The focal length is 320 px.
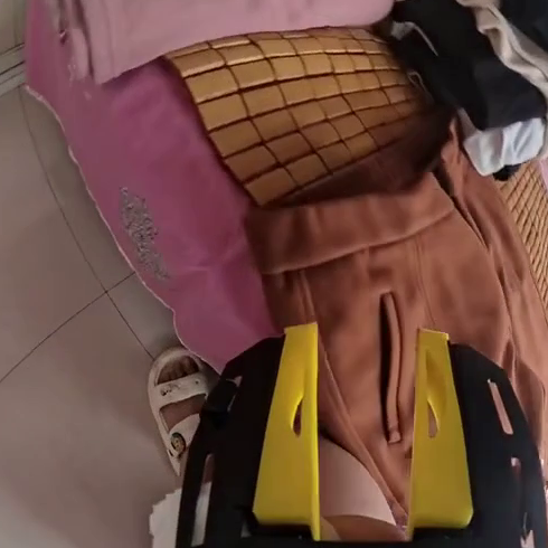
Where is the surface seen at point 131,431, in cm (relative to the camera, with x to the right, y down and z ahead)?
(-31.9, 30.6, 59.7)

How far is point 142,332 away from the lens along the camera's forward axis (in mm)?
662

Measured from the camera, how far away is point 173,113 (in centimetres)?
23.7

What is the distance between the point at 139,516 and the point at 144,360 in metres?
0.34

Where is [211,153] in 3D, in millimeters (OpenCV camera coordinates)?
(-51, -92, 242)

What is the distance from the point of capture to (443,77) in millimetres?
342

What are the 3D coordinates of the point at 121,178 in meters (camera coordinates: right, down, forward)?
(-0.160, -0.099, 0.311)

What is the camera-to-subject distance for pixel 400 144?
0.33m

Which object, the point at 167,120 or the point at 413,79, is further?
the point at 413,79

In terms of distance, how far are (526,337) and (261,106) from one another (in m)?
0.56

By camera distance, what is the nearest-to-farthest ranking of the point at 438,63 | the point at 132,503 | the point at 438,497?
1. the point at 438,497
2. the point at 438,63
3. the point at 132,503

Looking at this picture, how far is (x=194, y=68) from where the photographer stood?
23.0 cm

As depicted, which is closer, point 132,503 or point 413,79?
point 413,79

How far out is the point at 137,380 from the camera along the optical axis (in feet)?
2.07

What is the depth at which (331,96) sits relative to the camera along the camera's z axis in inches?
12.12

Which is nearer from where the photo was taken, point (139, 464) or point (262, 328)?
point (262, 328)

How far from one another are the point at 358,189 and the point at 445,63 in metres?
0.23

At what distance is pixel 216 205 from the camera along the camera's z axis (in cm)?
24.7

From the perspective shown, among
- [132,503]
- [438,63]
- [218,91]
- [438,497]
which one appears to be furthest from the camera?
[132,503]

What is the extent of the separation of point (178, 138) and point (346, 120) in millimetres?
169

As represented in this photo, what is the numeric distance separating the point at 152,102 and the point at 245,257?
0.496 feet

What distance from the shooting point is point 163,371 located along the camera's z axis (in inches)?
24.63

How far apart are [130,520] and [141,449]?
166 millimetres
